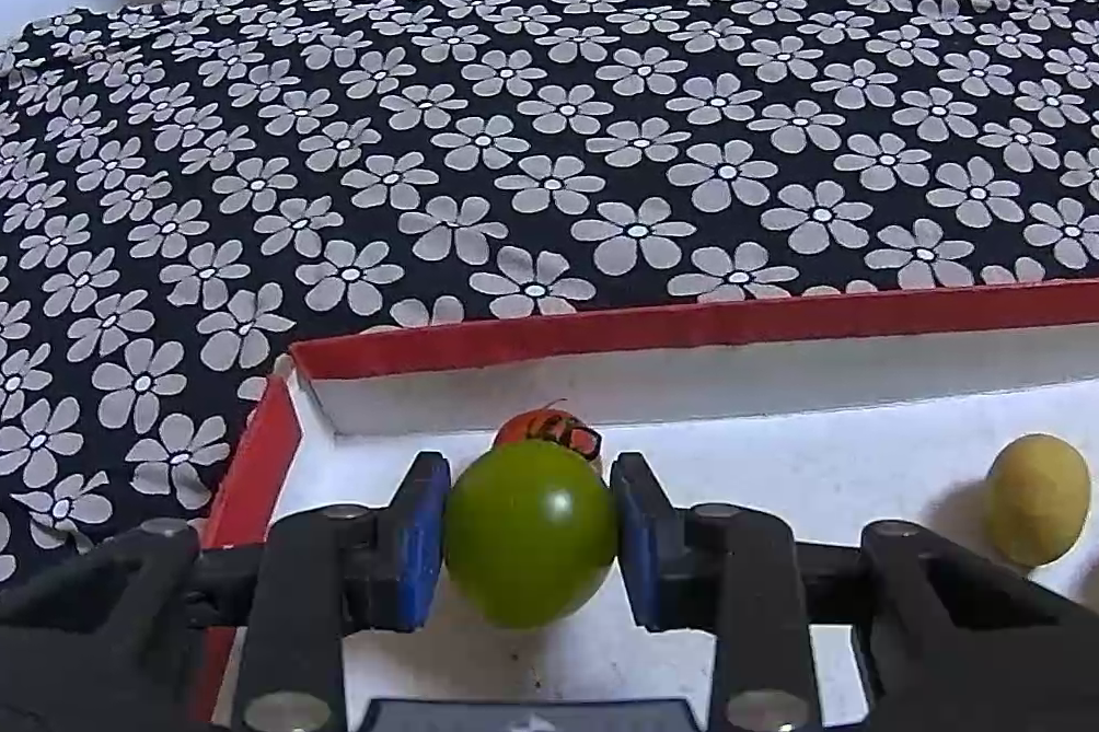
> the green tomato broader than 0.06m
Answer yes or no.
No.
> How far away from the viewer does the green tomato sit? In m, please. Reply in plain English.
The range from the camera to the green tomato is 0.131m.
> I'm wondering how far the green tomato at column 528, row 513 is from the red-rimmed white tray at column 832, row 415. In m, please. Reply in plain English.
Going straight from the red-rimmed white tray at column 832, row 415 to the green tomato at column 528, row 513 covers 0.098m.
